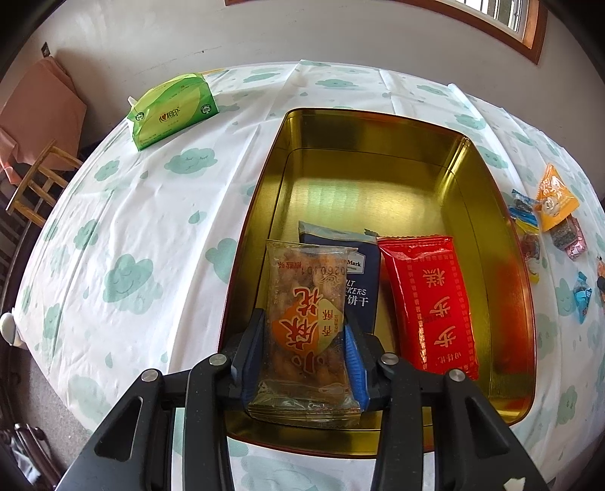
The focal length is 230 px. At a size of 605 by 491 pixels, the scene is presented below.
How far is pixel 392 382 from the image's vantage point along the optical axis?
0.213ft

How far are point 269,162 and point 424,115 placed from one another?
273mm

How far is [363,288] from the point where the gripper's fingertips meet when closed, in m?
0.040

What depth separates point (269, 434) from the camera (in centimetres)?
8.0

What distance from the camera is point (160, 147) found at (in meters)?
0.251

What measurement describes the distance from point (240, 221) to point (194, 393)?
144mm

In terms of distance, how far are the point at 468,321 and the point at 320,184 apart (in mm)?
158

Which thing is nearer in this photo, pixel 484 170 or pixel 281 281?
pixel 281 281

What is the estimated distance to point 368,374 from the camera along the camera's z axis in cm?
7.1

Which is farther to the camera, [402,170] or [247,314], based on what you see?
[402,170]

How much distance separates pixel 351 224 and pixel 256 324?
0.361ft

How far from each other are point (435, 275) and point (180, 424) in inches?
7.80

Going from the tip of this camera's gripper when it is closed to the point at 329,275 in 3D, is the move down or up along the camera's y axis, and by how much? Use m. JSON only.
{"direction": "up", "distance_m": 0.025}

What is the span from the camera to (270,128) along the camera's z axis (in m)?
0.240

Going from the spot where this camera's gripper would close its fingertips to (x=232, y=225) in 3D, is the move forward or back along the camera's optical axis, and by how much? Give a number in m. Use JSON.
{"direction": "forward", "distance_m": 0.051}

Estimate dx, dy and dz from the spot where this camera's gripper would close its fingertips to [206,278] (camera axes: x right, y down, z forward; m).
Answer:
(-0.069, -0.019, 0.031)

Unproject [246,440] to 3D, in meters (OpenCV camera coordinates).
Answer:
(-0.022, 0.075, 0.071)

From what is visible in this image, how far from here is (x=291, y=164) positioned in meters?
0.203

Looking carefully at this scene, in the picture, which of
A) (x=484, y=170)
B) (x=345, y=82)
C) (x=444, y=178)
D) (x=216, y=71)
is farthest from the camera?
(x=216, y=71)

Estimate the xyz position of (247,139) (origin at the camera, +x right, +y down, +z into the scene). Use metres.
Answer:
(-0.060, -0.131, 0.233)

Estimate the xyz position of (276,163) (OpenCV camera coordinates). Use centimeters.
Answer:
(-1.8, -6.8, 16.0)

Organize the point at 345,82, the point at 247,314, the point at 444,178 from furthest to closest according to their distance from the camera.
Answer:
1. the point at 345,82
2. the point at 444,178
3. the point at 247,314

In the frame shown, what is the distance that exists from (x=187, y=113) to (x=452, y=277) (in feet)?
1.158

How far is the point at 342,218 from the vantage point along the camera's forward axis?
0.583ft

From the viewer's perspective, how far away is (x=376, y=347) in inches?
3.38

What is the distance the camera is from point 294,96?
0.929 ft

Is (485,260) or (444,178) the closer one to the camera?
(485,260)
